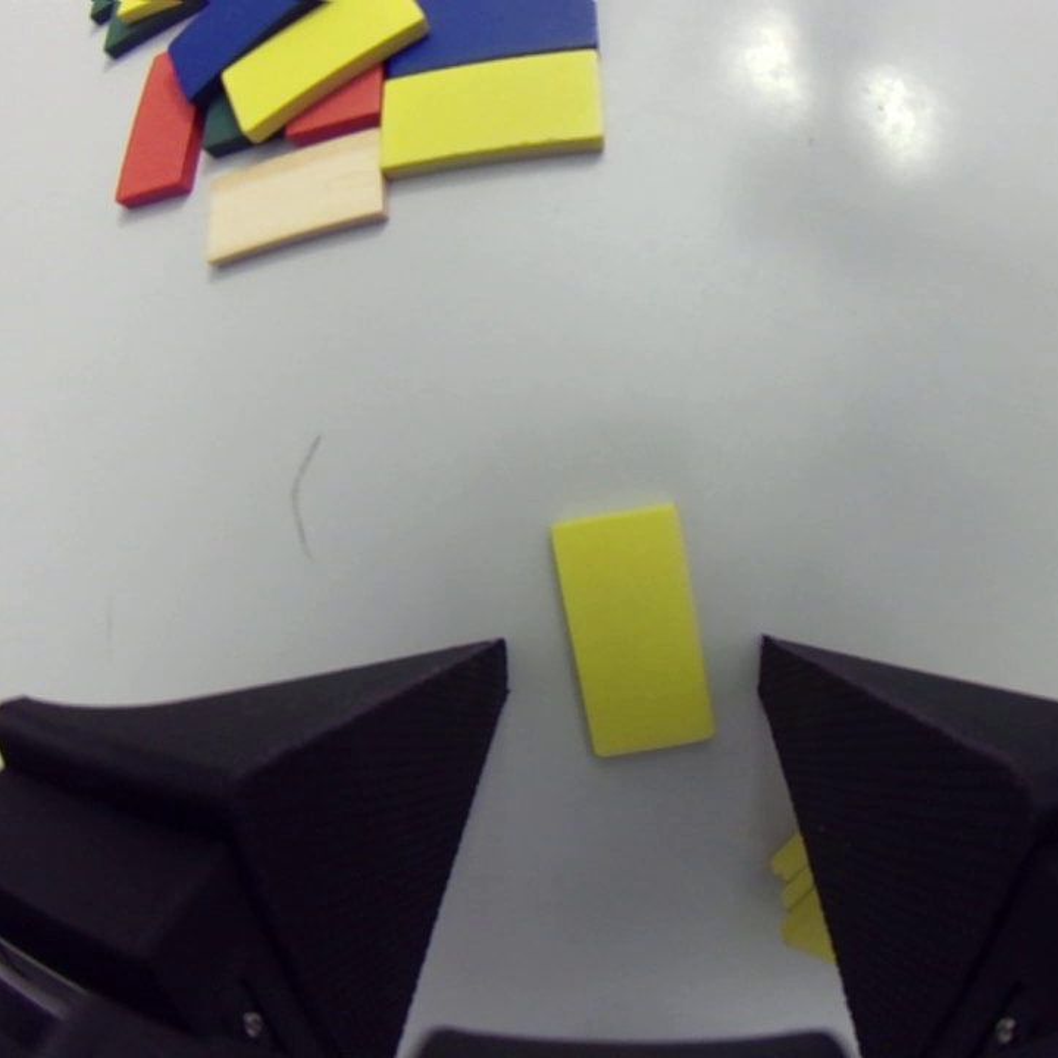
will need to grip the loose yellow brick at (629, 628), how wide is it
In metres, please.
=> 0.02 m
